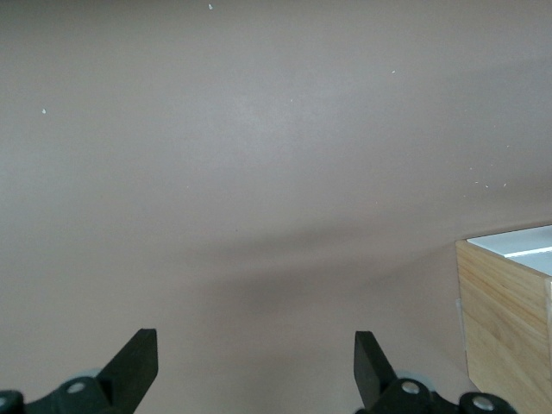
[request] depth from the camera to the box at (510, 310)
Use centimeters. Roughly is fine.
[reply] 44
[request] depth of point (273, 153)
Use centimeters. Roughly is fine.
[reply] 55
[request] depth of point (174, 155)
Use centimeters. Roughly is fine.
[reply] 55
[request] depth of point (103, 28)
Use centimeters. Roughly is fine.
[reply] 52
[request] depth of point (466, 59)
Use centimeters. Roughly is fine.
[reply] 52
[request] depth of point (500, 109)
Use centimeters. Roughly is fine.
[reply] 53
